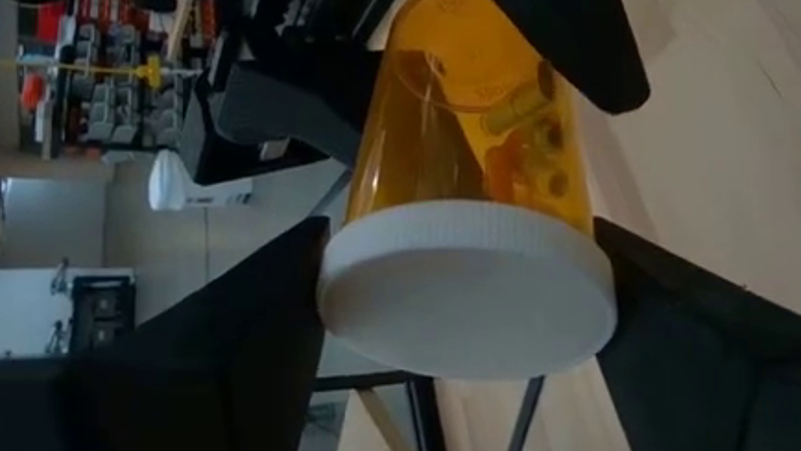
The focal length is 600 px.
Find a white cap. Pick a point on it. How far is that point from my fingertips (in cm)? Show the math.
Where the fingertips would meet: pixel (463, 248), depth ~ 11.0 cm
White cap: pixel (467, 285), depth ~ 8.3 cm
Forward = object depth - fingertip depth = 8.3 - 11.0 = -2.7 cm
Right of the fingertips ~ -0.2 cm
Down from the fingertips ~ 0.1 cm
Distance = sqrt(forward**2 + right**2 + down**2) = sqrt((-2.7)**2 + (-0.2)**2 + 0.1**2) = 2.7 cm
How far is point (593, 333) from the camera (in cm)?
9.0
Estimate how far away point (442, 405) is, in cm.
52.5
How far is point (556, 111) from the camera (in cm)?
9.9
